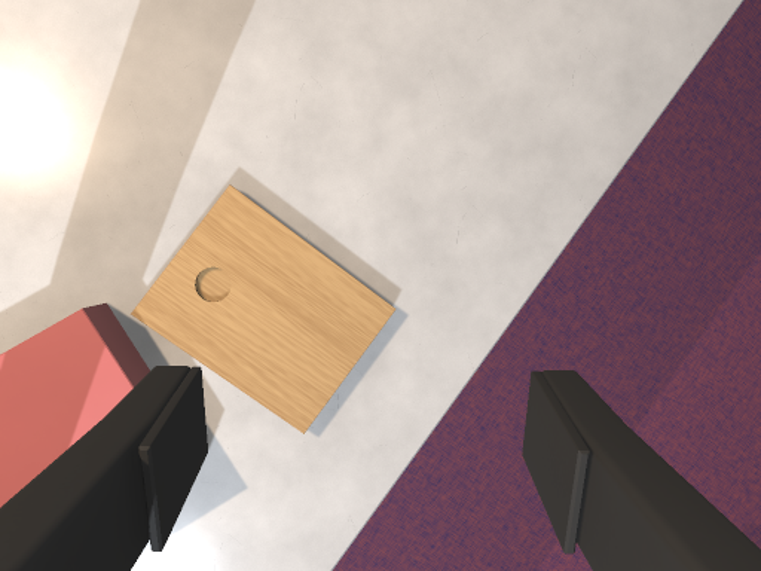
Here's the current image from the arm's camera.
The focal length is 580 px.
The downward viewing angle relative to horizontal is 81°.
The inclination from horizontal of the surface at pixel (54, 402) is 0°.
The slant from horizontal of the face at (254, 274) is 0°.
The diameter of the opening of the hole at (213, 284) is 1 inch.
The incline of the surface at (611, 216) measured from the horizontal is 0°.
